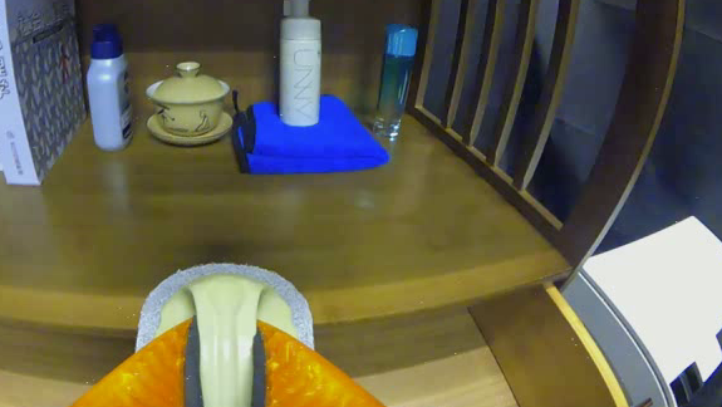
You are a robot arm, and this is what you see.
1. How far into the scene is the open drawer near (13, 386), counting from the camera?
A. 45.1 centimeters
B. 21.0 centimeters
B
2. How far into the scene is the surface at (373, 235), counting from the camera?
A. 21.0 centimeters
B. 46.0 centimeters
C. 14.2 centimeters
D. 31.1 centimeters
D
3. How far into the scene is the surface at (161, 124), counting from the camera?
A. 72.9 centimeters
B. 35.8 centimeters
B
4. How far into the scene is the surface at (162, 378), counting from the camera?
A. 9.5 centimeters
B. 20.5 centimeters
A
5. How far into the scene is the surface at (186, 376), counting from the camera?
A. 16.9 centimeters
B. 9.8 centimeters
B
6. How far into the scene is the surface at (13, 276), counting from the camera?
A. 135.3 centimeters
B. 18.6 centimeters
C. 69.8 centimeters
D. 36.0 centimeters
B
